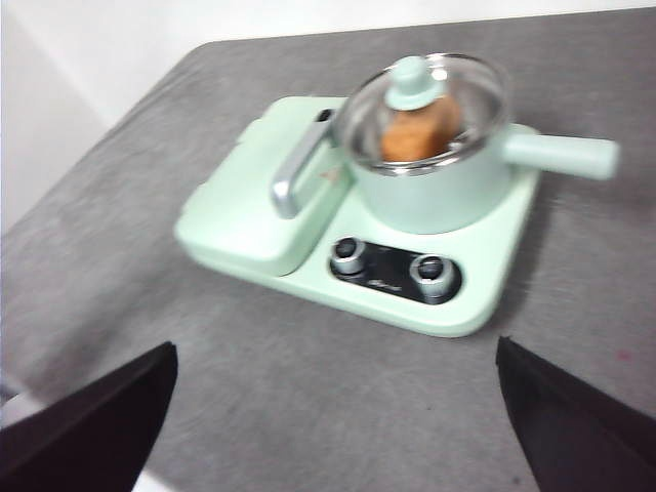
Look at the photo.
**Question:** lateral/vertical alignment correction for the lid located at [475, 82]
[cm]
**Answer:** 12.9 right / 5.6 up

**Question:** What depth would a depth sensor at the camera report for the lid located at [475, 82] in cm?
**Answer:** 43.2

